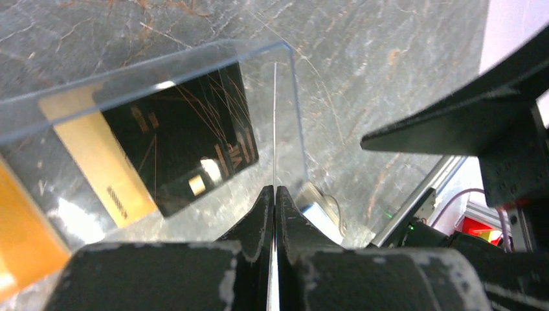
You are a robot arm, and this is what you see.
Say how far the black card @ (188,129) is from the spot at (22,79). Answer: Just about 78mm.
If I'm looking through this camera, how far away is the gold card @ (90,152)? Answer: Depth: 157mm.
Pick the nearer of the spot at (456,282) and the spot at (56,20). Answer: The nearer one is the spot at (456,282).
Tell me if the orange card @ (19,236) is nearer to the camera than 60mm. (yes/no) Answer: no
Measured from the camera, is the spot at (255,157) farther than the black card @ (188,129)? (yes/no) Answer: yes
